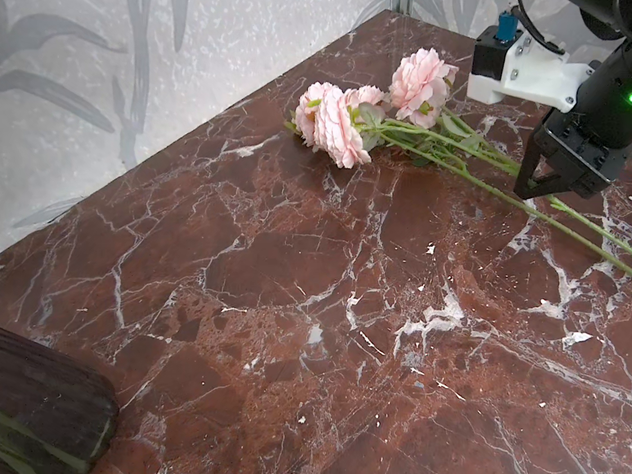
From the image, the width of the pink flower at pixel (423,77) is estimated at 2.6 inches.
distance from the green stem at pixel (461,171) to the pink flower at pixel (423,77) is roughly 4.4 inches
